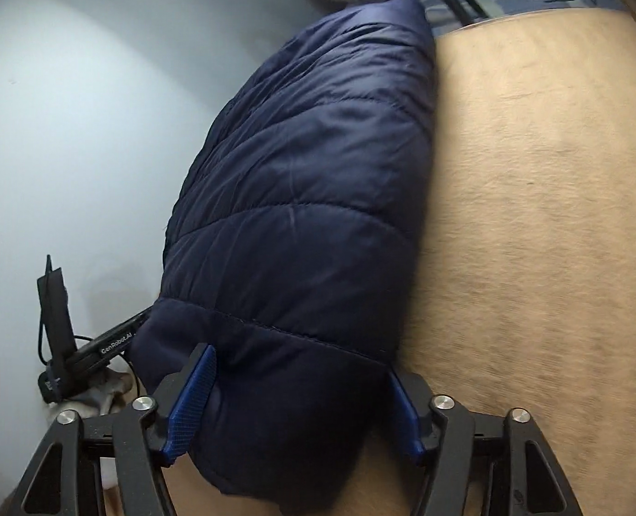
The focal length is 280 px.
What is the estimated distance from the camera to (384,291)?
90mm

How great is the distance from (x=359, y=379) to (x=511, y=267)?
0.070m

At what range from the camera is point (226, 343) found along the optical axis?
0.105m

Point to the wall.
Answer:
(45, 152)

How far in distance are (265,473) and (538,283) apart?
12.8cm

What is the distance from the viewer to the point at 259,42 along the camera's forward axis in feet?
2.078

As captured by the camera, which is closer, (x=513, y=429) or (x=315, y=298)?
(x=513, y=429)

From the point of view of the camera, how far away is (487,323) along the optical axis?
3.47 inches

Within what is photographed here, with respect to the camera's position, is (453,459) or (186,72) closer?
(453,459)

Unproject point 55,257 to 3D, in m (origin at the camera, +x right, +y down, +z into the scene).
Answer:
(-0.423, -0.009, 0.314)

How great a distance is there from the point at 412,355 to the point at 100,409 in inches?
10.33

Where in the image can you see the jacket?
[308,188]

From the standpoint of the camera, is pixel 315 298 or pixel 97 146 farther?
pixel 97 146

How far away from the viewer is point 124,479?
0.035 metres

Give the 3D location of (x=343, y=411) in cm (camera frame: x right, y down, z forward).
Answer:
(1.0, 5.3, 8.8)

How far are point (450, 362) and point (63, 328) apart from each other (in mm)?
283

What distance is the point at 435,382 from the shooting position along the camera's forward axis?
0.302 feet

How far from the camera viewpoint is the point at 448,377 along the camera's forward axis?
8.9cm

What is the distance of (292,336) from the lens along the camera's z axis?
0.089 meters
